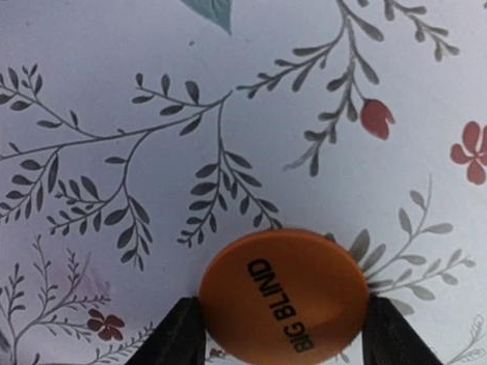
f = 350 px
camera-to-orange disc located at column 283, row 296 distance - 89 mm.
